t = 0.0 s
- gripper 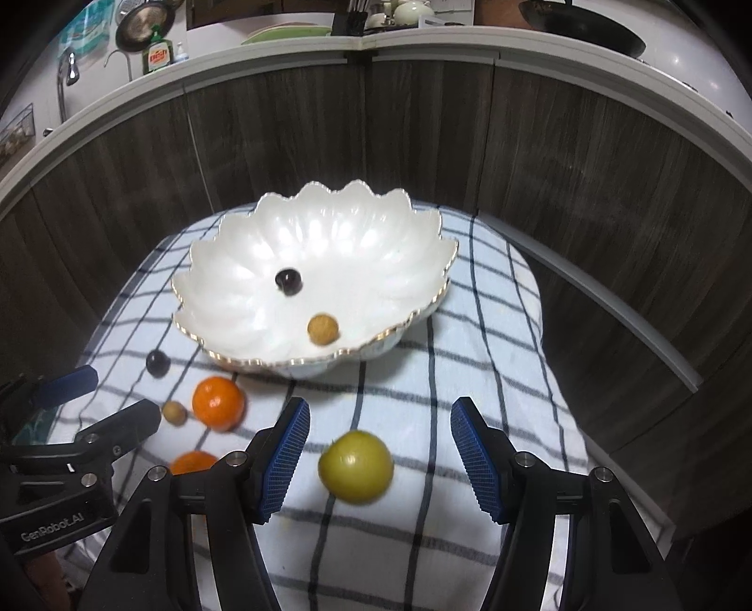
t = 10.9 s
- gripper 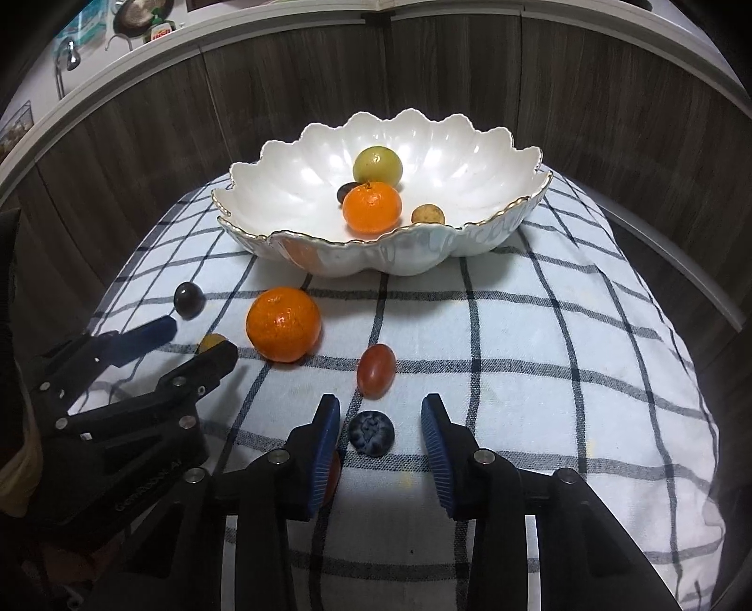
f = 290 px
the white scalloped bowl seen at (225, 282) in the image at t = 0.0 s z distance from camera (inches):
12
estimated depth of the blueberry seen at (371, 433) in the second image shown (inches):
5
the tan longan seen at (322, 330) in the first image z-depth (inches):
10
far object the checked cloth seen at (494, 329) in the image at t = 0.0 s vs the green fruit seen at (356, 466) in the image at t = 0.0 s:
checked cloth
